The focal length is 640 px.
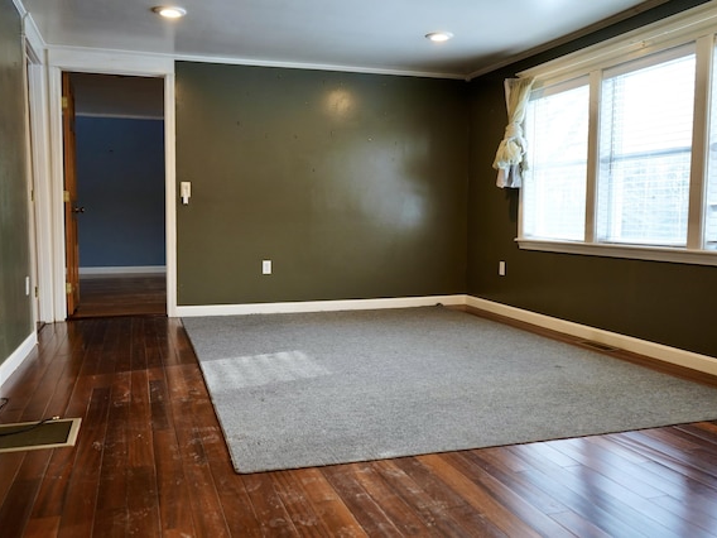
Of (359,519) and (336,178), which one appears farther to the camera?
(336,178)

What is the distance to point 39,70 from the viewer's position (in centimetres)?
505

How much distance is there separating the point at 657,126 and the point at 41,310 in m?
4.75

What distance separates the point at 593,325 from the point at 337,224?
2459mm

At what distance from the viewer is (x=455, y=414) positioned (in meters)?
2.80

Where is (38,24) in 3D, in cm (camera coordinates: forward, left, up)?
(450, 225, 172)

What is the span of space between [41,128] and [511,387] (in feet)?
13.6

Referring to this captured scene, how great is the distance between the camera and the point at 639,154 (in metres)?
4.10

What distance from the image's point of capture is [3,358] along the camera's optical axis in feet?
10.9

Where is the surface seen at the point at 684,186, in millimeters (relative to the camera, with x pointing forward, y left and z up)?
(3739, -1926, 488)

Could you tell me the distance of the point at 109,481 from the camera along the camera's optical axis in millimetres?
2094

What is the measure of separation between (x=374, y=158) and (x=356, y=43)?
124 cm

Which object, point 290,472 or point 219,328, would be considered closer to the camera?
point 290,472

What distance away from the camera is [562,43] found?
187 inches

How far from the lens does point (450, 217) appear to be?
20.3 ft

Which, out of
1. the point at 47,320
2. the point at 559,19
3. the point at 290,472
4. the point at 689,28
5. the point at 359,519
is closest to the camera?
the point at 359,519

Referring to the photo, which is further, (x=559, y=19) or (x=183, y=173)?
(x=183, y=173)

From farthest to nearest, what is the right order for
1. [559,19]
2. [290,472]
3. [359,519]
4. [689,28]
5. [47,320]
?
[47,320] → [559,19] → [689,28] → [290,472] → [359,519]

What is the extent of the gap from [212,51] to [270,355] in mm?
2705

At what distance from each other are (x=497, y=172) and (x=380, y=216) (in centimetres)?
116

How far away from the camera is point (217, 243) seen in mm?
5582

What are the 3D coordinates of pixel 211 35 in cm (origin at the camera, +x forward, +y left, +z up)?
(476, 109, 173)

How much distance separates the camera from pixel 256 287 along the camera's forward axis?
225 inches
